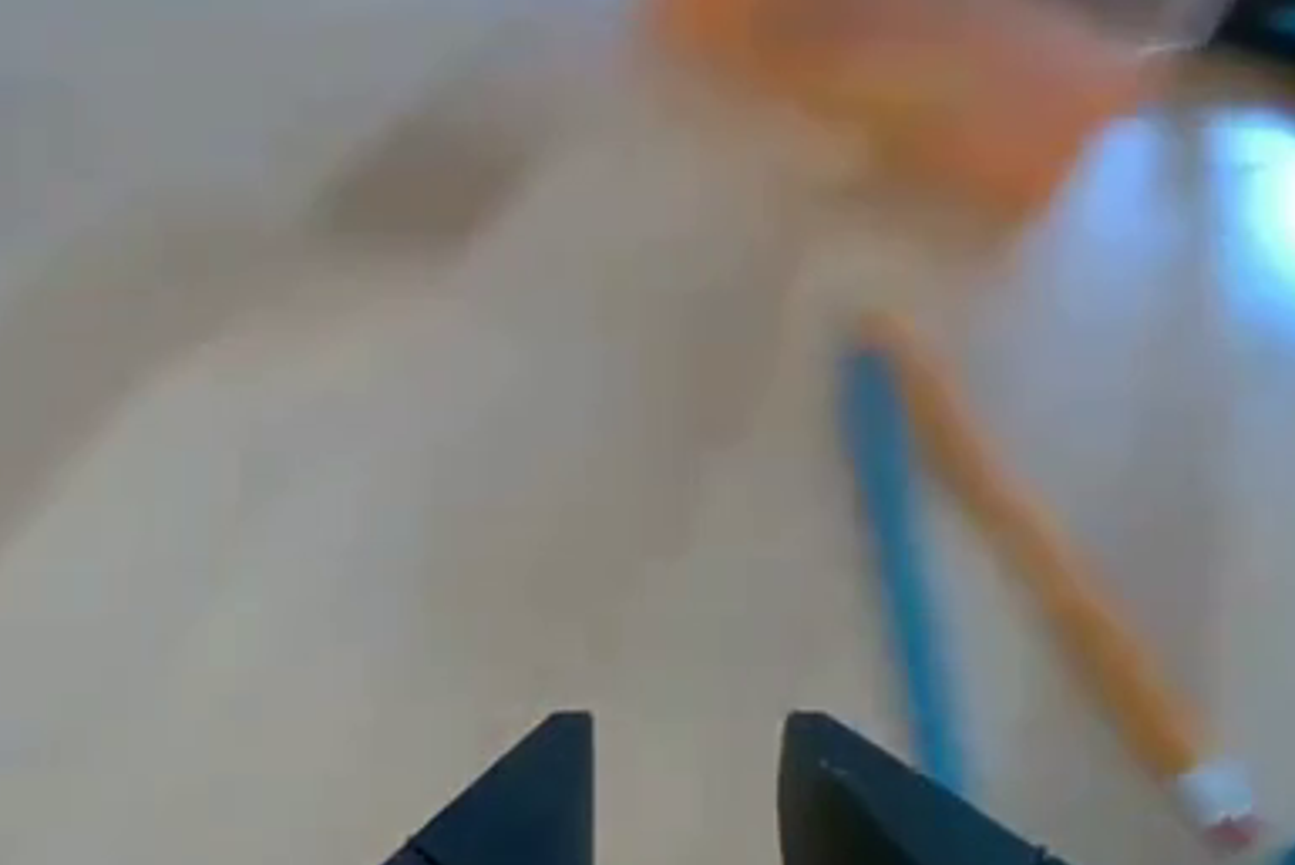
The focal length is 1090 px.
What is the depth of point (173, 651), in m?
0.238
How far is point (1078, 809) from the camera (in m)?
0.252
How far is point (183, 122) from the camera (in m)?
0.324
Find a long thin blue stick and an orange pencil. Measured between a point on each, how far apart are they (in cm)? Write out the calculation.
Long thin blue stick: at (872, 422), depth ≈ 30.3 cm
Orange pencil: at (1158, 725), depth ≈ 26.2 cm
Offset in the image plane ≈ 9.9 cm
Depth offset = 30.3 - 26.2 = 4.1 cm
Straight-line distance = sqrt(offset in the image plane^2 + depth offset^2) = sqrt(9.9^2 + 4.1^2) = 10.7 cm
